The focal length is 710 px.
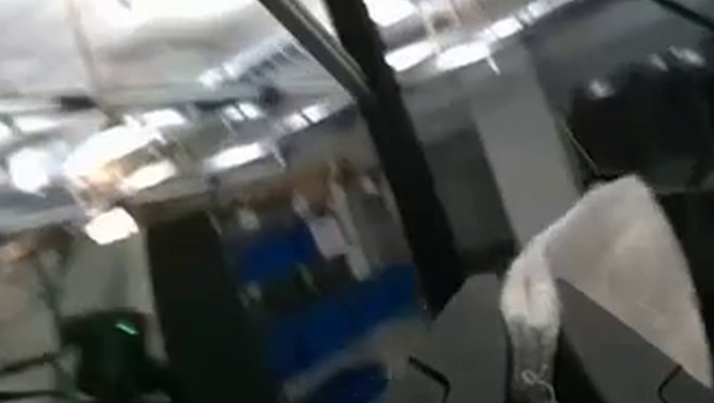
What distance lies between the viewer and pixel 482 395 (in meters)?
0.067

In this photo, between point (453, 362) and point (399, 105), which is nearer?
point (453, 362)

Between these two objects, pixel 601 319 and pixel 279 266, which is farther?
pixel 279 266

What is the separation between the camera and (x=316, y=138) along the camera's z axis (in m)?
4.623

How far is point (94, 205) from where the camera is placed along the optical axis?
12.778 feet

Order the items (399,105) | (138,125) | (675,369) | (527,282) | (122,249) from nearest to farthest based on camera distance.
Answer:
(675,369)
(527,282)
(399,105)
(122,249)
(138,125)

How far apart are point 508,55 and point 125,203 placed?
239.8cm

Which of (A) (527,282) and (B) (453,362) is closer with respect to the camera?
(B) (453,362)

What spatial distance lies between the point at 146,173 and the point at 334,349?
1513mm

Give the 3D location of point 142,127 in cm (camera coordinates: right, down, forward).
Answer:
(-115.3, -40.9, 407.0)

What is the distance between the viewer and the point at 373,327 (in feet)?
15.255

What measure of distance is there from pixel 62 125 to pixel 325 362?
1.977 m

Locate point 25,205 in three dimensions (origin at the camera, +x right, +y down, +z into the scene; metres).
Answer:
(-1.665, 0.019, 3.869)

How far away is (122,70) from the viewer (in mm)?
3892

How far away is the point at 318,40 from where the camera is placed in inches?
24.50

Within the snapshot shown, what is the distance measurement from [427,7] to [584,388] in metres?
4.348

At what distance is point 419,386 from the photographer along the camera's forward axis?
70 millimetres

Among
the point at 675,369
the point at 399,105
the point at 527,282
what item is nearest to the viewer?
the point at 675,369

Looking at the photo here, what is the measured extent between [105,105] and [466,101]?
210.3 cm

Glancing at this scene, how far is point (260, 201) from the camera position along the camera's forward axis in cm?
433.3

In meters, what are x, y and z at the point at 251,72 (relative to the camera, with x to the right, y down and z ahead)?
(-0.617, -0.777, 4.373)

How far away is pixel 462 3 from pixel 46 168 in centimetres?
246.1

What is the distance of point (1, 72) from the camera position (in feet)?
11.703
